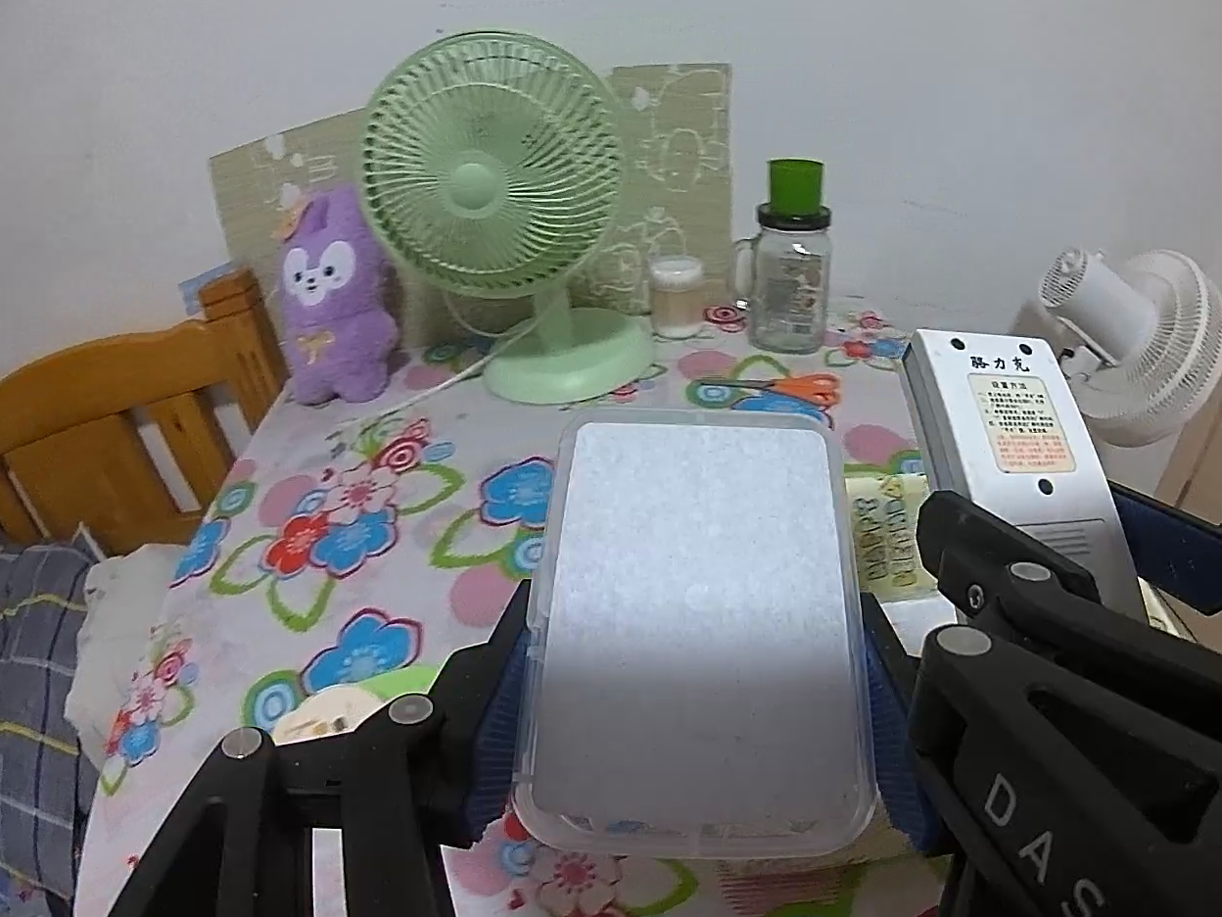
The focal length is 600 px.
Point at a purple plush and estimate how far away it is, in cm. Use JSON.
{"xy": [335, 304], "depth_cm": 50.6}
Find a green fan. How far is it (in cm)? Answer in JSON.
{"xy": [501, 216], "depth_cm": 39.2}
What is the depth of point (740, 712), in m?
0.088
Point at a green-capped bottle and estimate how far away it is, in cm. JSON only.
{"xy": [790, 265], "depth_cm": 54.4}
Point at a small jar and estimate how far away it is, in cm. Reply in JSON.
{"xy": [677, 296], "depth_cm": 60.5}
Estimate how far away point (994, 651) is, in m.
0.065
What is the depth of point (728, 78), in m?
0.559
